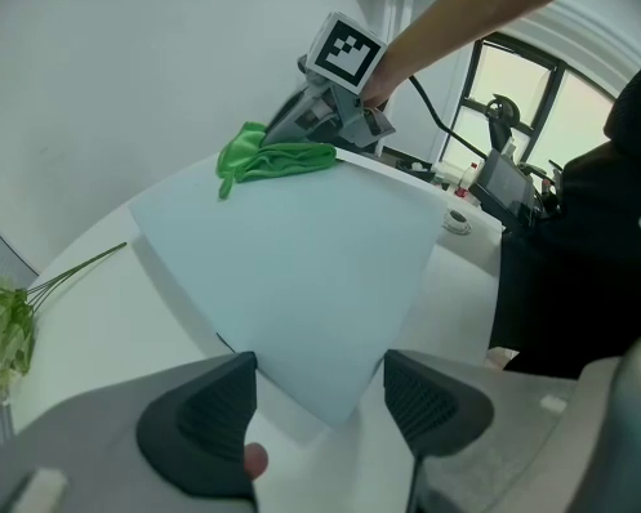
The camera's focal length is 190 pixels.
Looking through the camera, the board at pixel (292, 262) is about 120 millimetres away.
Comparing point (222, 280) and point (204, 214), the smaller distance from the camera belongs to point (222, 280).
Ranking point (226, 361) and point (314, 302) by depth, the farther comes out as point (314, 302).
The range from the camera to point (342, 215) is 141 millimetres.
